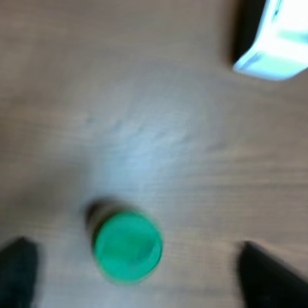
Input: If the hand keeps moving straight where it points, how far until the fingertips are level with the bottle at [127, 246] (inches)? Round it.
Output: That'd be 5 in.
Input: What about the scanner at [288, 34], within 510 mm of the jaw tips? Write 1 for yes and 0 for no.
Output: 1
